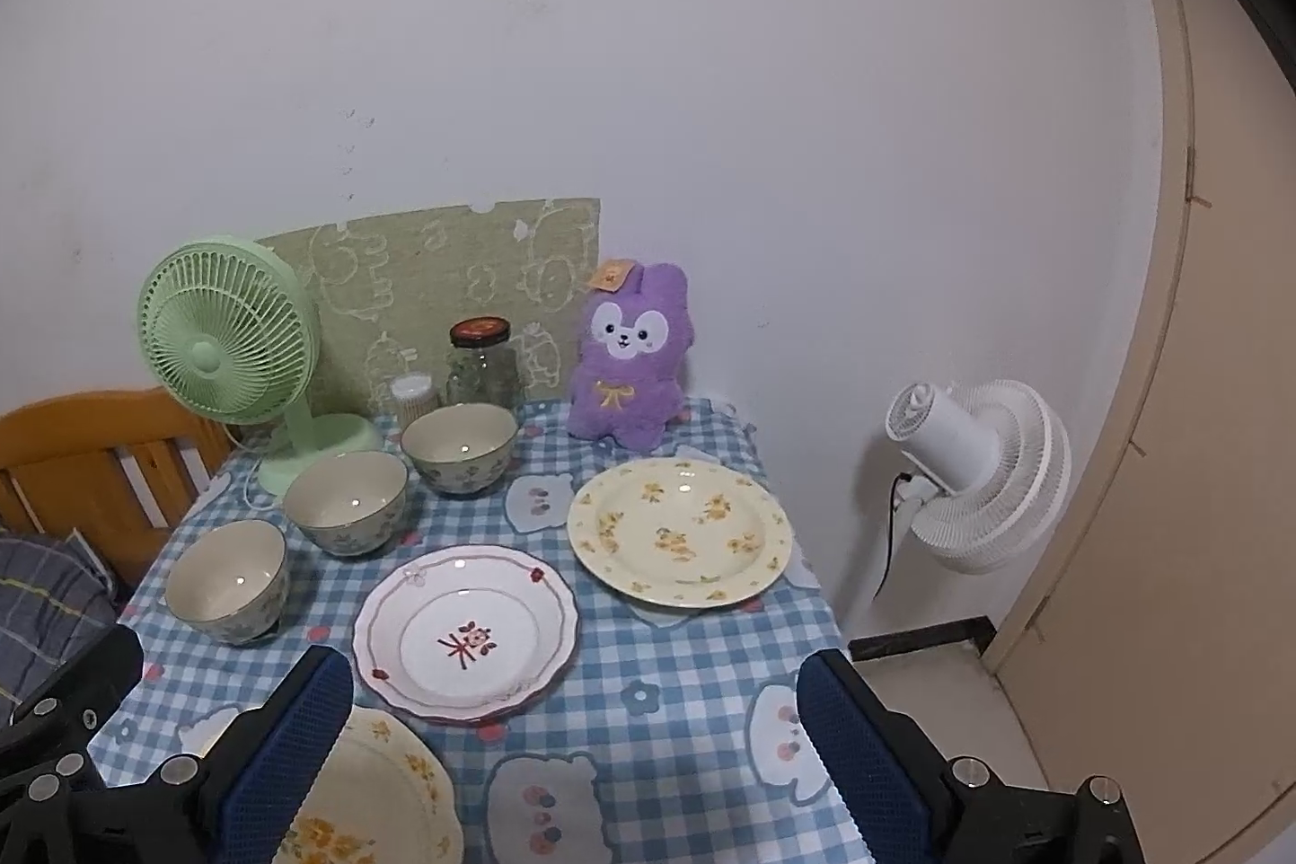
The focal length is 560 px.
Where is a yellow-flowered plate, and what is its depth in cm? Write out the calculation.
Position in the image: (674, 531)
Edge pixels: (569, 513), (791, 552)
Apparent size = √((791 − 569)² + (552 − 513)²) = 225 px
Actual size ≈ 20.6 cm
Distance from the camera = focal length × actual size / apparent size = 560 × 20.6 / 225 = 51.3 cm
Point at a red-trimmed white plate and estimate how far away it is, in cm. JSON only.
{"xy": [465, 632], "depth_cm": 44.0}
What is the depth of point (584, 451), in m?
0.653
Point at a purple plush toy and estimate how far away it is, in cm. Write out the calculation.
Position in the image: (634, 328)
Edge pixels: (580, 345), (680, 362)
Apparent size = √((680 − 580)² + (362 − 345)²) = 101 px
Actual size ≈ 11.9 cm
Distance from the camera = focal length × actual size / apparent size = 560 × 11.9 / 101 = 66.0 cm
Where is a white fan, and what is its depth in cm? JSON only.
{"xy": [989, 450], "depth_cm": 58.6}
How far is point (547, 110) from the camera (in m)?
0.525
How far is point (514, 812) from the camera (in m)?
0.320
